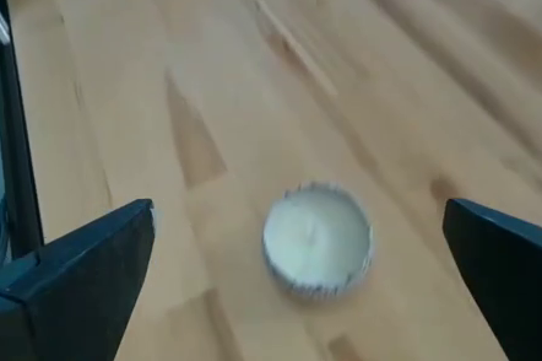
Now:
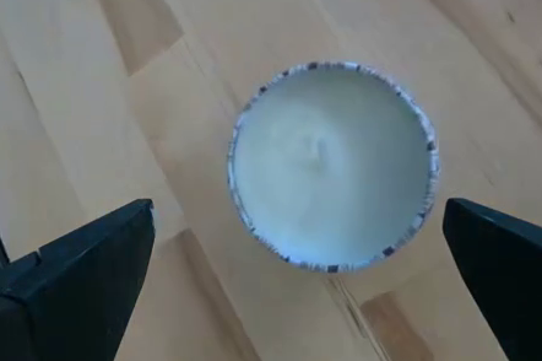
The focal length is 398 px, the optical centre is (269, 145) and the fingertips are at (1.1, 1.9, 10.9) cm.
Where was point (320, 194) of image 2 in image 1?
[311, 255]
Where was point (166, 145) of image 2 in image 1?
[206, 234]
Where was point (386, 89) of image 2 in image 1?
[350, 201]
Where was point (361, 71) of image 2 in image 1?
[337, 190]
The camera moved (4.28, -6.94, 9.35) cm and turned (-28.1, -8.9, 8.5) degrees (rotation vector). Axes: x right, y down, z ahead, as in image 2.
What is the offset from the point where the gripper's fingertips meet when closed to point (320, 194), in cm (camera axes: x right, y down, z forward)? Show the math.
Match in image 1: (311, 255)
Lens distortion: small
With the camera's turn undone = (311, 255) rotated by (28.1, 8.9, -8.5) degrees = (377, 44)
Shift in y = 44 − 194 = -150 px
Pixels from centre = 44 − 145 = -101 px
Depth = (focal length × move down − pixels from centre × move ahead) / shift = (398 × (-6.94) − (-101) × 9.35) / (-150) = (-2762.12 − (-944.35)) / (-150) = -1817.77 / (-150) = 12.1 cm
Right of the camera = (x − centre x) × depth / focal length = (320 − 269) × 12.1 / 398 = 1.6 cm
Down from the camera = (y − centre y) × depth / focal length = (194 − 145) × 12.1 / 398 = 1.5 cm
Offset = (right, down, depth) − fingertips = (1.6, 1.5, 12.1) − (1.1, 1.9, 10.9) = (0.5, -0.4, 1.2) cm
If I closed now, would that point be between the fingertips? maybe
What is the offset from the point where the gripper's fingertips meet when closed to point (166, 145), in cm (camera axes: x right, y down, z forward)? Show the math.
Match in image 1: (206, 234)
Lens distortion: small
With the camera's turn undone = (206, 234) rotated by (28.1, 8.9, -8.5) degrees = (268, 39)
Shift in y = 39 − 145 = -106 px
Pixels from centre = 39 − 145 = -106 px
Depth = (focal length × move down − pixels from centre × move ahead) / shift = (398 × (-6.94) − (-106) × 9.35) / (-106) = (-2762.12 − (-991.1)) / (-106) = -1771.02 / (-106) = 16.7 cm
Right of the camera = (x − centre x) × depth / focal length = (166 − 269) × 16.7 / 398 = -4.3 cm
Down from the camera = (y − centre y) × depth / focal length = (145 − 145) × 16.7 / 398 = 0.0 cm
Offset = (right, down, depth) − fingertips = (-4.3, 0.0, 16.7) − (1.1, 1.9, 10.9) = (-5.4, -1.9, 5.8) cm
If I closed now, would that point be between the fingertips? no
